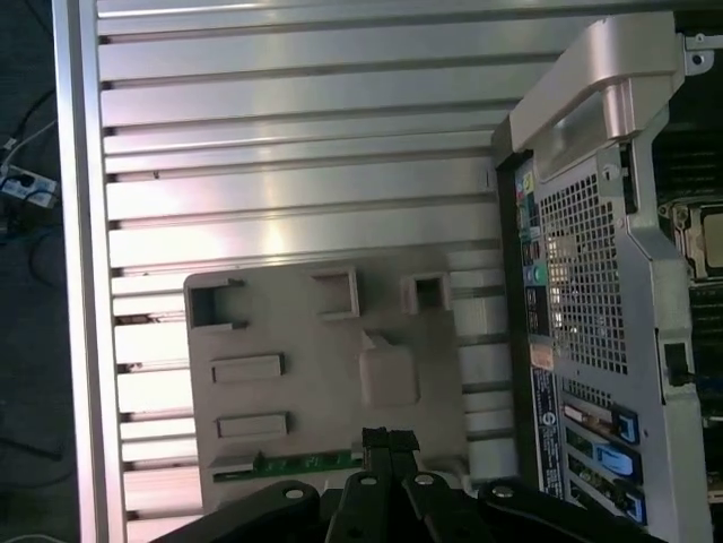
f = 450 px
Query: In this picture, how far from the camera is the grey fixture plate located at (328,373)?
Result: 36.1 centimeters
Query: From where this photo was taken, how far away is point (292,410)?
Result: 35.8 centimeters
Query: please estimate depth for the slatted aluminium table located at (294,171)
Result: 37.5 centimeters
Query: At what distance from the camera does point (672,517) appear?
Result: 20.4 centimeters
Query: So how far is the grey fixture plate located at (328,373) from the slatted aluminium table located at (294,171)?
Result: 16.9 centimeters
